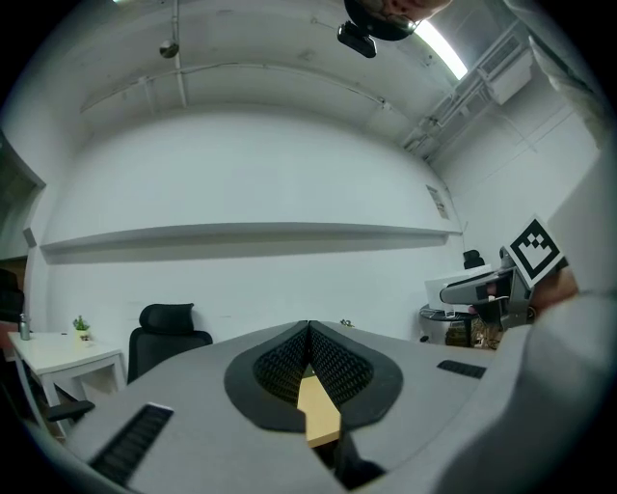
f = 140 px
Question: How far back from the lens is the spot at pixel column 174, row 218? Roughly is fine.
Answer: 25 inches

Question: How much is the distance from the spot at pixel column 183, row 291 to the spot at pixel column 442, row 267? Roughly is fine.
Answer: 101 inches

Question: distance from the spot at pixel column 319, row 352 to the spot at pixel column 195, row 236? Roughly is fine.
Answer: 41 inches

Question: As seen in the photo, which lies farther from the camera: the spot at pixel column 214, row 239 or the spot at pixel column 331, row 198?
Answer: the spot at pixel column 331, row 198

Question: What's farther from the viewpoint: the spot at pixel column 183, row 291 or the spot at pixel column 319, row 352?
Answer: the spot at pixel column 183, row 291

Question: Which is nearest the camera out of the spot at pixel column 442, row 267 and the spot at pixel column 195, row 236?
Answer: the spot at pixel column 195, row 236

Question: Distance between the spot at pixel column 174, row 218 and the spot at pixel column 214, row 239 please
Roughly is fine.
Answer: 11 inches

